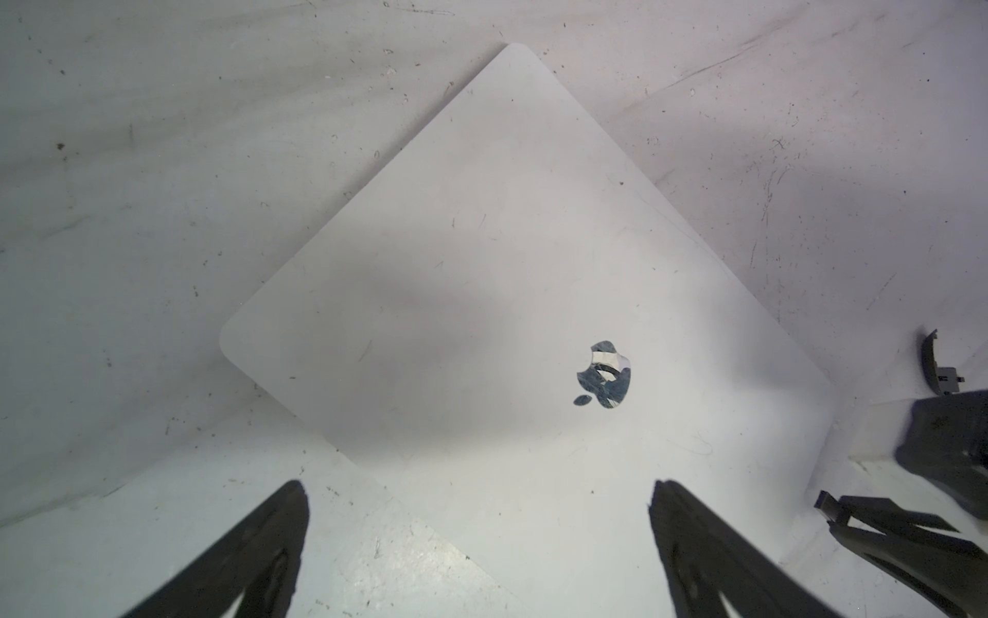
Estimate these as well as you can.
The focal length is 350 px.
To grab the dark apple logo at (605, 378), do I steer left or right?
right
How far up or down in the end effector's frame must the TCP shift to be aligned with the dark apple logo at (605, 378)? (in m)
down by 0.028 m
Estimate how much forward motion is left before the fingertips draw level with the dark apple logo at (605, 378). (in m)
0.086 m
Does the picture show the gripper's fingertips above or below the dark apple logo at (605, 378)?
below
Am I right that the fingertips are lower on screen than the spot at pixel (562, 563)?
no
